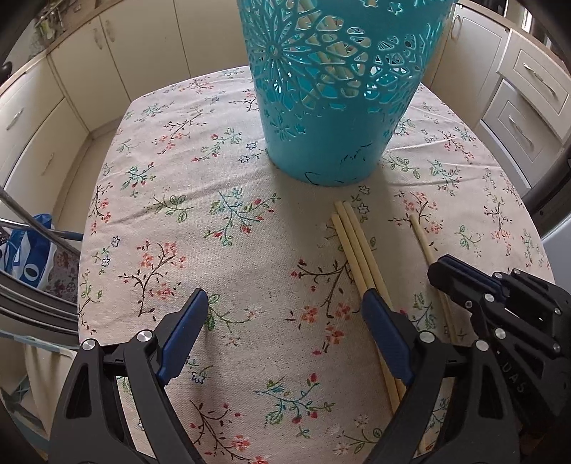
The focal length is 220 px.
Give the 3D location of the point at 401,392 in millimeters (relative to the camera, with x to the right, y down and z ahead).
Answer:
(71, 97, 92)

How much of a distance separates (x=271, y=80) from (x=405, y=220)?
5.33 inches

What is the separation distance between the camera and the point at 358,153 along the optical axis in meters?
0.132

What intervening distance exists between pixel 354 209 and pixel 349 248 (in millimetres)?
32

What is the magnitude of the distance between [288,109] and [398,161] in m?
0.126

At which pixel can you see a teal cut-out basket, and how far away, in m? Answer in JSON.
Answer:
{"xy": [331, 89], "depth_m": 0.088}

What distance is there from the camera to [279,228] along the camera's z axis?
14.8 centimetres

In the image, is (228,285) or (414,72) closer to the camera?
(414,72)

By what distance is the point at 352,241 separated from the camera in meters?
0.142

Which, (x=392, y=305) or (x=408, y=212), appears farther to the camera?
(x=408, y=212)

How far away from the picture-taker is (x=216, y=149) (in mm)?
183

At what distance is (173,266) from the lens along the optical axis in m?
0.132

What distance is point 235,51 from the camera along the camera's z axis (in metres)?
0.774

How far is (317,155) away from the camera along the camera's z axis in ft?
0.447

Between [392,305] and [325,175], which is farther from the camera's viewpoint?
[325,175]

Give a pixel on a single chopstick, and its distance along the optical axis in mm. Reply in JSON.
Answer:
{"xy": [424, 243], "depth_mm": 141}

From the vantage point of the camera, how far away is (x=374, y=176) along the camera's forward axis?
0.171 m

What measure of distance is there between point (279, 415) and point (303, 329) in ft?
0.181

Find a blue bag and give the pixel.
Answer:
[32, 250]

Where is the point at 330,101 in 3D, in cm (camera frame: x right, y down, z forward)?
(2.3, -6.6, 9.5)
